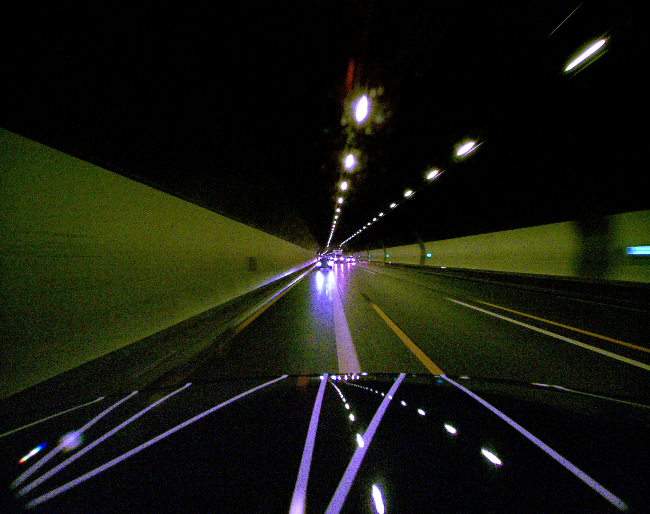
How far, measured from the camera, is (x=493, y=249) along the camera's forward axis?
1801 centimetres

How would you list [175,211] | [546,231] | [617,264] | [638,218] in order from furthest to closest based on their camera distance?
1. [546,231]
2. [617,264]
3. [638,218]
4. [175,211]

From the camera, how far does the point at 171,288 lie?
5.45 m

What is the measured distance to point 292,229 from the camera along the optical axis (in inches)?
790

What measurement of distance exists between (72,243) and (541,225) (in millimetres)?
19877

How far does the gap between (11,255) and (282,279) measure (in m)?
14.1

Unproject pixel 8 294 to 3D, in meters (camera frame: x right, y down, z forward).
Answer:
(-3.77, 0.42, 2.71)

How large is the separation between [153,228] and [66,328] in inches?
95.6

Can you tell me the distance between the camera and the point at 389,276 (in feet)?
43.6

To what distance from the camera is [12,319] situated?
2.69 meters

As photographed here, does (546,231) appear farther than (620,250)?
Yes

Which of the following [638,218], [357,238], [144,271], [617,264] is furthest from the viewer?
[357,238]

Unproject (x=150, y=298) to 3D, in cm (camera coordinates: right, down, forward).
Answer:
(-368, 80, 477)

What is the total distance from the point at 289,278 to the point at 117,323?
13134 millimetres

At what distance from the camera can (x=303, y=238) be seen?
97.2ft

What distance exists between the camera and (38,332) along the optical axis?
291 cm

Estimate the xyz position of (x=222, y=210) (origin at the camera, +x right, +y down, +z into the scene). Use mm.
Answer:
(-3499, -1649, 7700)

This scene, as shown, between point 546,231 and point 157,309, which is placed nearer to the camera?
point 157,309

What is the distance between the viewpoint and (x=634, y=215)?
961cm

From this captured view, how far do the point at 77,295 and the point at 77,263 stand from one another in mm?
487

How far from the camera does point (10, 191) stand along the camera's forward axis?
273cm

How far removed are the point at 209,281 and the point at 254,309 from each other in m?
1.67

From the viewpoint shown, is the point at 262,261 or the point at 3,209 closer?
the point at 3,209
